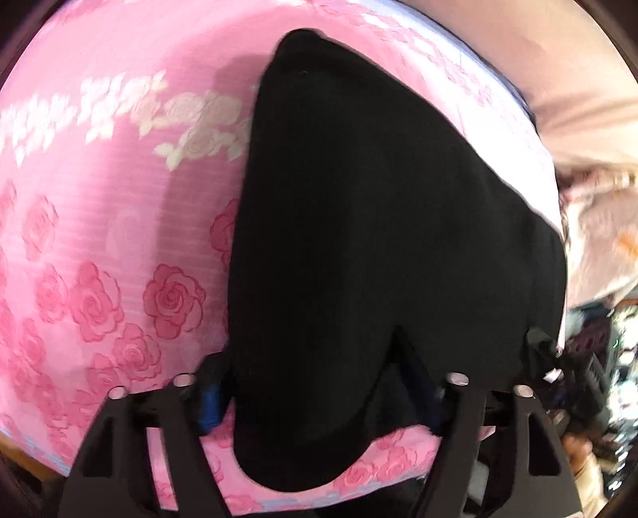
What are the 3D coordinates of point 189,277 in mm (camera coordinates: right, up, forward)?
(-62, -4, 108)

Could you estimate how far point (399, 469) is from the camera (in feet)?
0.45

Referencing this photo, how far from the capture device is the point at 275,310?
0.10 meters

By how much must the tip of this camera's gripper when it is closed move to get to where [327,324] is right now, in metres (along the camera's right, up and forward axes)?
(0.003, 0.013, -0.034)

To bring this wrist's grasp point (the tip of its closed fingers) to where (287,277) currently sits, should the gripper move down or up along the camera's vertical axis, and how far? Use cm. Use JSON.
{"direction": "up", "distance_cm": 3.1}

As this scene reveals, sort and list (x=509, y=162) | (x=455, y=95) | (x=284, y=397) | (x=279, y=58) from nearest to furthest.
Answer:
(x=284, y=397) < (x=279, y=58) < (x=455, y=95) < (x=509, y=162)

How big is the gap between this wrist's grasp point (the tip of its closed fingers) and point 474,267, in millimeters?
134

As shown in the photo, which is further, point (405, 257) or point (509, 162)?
point (509, 162)

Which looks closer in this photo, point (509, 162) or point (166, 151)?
point (166, 151)

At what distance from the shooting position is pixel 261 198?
104mm

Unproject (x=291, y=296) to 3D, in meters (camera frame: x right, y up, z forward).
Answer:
(-0.011, -0.011, 0.096)

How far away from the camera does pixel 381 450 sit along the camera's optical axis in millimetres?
132

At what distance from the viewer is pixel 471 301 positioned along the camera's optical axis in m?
0.16

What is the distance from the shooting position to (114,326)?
0.291ft

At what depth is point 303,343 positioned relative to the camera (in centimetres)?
9.4

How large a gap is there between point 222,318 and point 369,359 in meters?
0.07

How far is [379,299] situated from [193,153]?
0.409ft

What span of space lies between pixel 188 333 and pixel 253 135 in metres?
0.11

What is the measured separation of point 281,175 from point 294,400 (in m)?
0.10

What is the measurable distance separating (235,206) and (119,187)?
6.8 cm

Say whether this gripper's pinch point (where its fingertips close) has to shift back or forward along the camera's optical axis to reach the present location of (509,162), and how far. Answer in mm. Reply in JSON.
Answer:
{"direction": "forward", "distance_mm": 138}

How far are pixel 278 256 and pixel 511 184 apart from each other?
1.155ft

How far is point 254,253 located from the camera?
0.335 feet

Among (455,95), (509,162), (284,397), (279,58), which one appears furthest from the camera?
(509,162)

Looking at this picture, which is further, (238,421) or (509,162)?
(509,162)

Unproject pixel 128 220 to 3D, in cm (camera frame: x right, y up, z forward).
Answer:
(-9.5, 2.4, 9.5)

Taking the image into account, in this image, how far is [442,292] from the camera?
152mm
